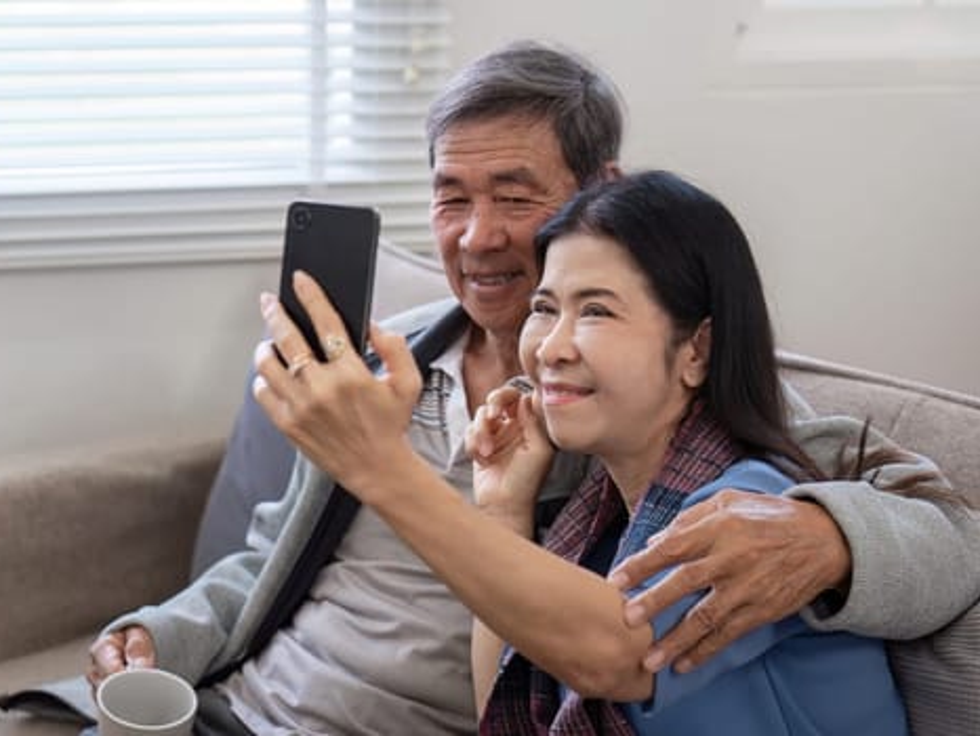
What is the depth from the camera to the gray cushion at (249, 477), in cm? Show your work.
Edges: (253, 398), (192, 579)
Actual span across the view: about 23.8 cm
Apparent span = sqrt((253 - 192)^2 + (579 - 398)^2) = 191 px
Focal length: about 1650 px
Depth = focal length * actual span / apparent span = 1650 * 23.8 / 191 = 205.6 cm
